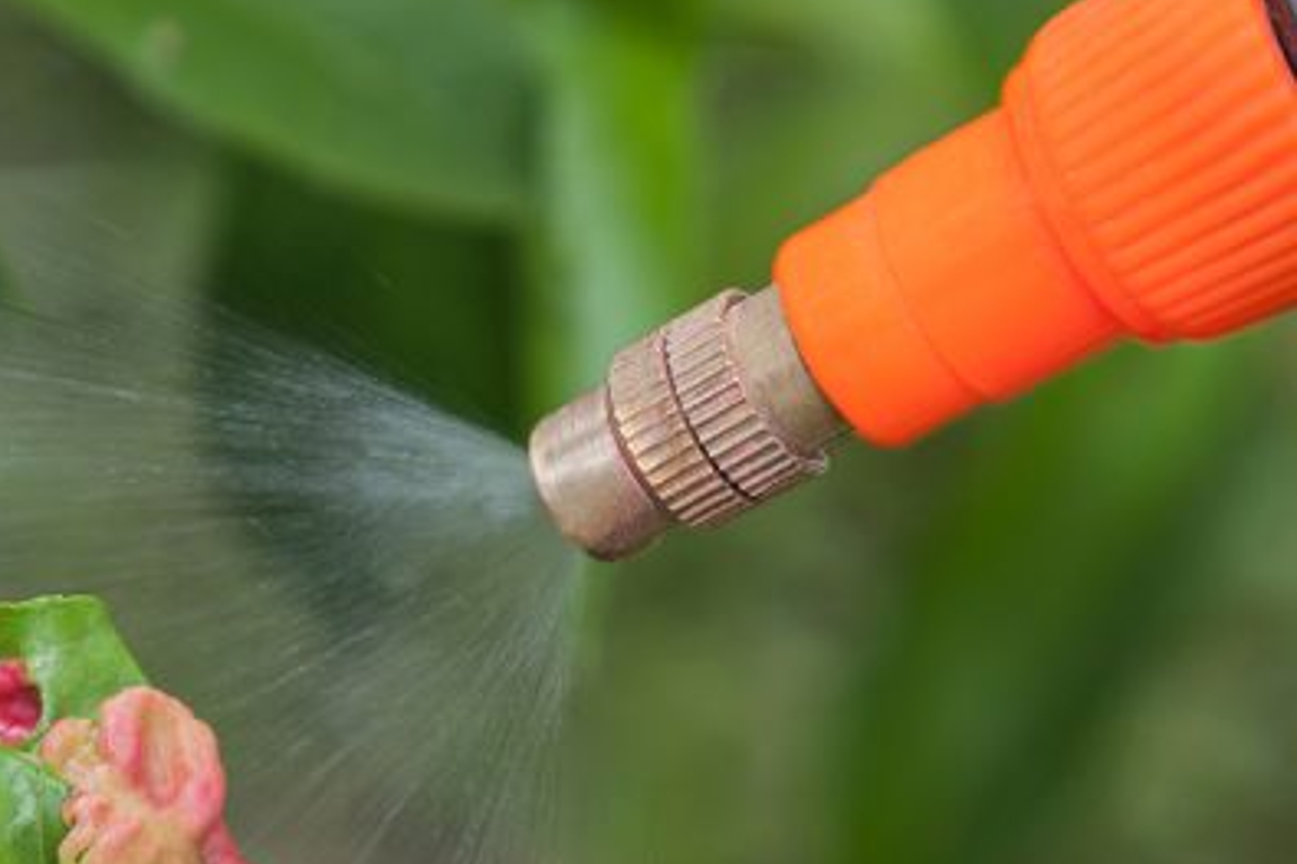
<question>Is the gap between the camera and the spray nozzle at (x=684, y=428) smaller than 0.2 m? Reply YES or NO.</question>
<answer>NO.</answer>
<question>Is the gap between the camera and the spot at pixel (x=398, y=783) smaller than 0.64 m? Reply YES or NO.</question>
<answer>YES.</answer>
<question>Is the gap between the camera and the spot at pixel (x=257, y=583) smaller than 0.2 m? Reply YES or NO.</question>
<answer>NO.</answer>
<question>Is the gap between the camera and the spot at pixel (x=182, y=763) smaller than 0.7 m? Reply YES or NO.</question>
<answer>YES.</answer>
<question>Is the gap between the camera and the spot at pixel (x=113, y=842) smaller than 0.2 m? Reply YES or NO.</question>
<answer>NO.</answer>
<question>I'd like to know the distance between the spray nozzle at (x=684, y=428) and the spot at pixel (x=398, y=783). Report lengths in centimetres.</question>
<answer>8.7 cm.</answer>
